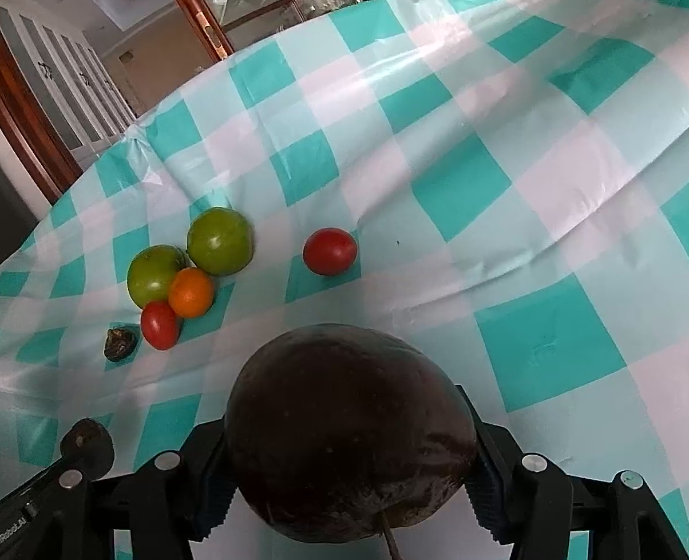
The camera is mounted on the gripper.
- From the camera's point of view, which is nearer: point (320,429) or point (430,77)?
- Depth-wise, of point (320,429) and point (430,77), the nearer is point (320,429).
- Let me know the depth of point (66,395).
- The scene depth at point (66,395) is 27.1 centimeters.
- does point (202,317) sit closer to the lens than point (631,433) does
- No
